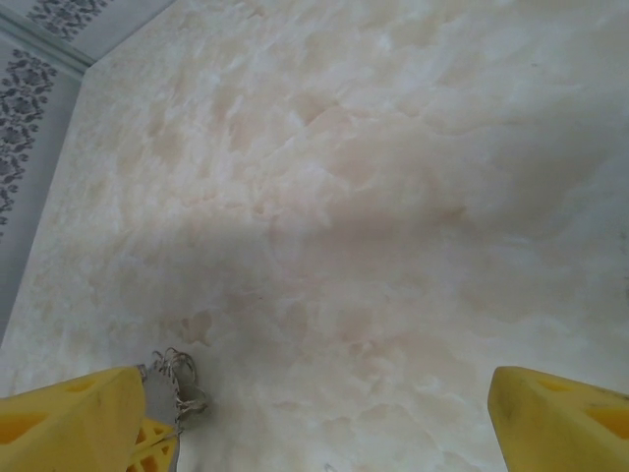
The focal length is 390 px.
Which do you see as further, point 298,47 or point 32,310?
point 32,310

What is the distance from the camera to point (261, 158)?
1.047 feet

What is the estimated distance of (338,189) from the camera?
0.26 meters

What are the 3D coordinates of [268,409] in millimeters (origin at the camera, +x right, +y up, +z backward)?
(-29, -108, -246)

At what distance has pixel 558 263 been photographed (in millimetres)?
168

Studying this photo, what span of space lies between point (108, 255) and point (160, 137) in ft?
0.50

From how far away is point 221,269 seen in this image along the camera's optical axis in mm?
313

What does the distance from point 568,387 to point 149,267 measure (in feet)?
1.24

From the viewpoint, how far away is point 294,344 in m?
0.25

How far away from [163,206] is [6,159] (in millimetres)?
486

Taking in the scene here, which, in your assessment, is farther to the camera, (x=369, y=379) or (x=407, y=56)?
(x=407, y=56)

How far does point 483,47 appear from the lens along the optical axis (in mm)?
219

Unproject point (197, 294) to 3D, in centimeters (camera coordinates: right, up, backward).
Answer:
(-9.9, -4.6, -32.6)

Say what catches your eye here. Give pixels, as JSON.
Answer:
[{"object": "keyring", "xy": [179, 386]}]

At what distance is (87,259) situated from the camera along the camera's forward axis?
1.613 feet

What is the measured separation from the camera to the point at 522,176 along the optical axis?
18.7cm

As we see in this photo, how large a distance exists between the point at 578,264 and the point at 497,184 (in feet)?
0.17

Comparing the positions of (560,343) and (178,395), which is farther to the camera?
(178,395)
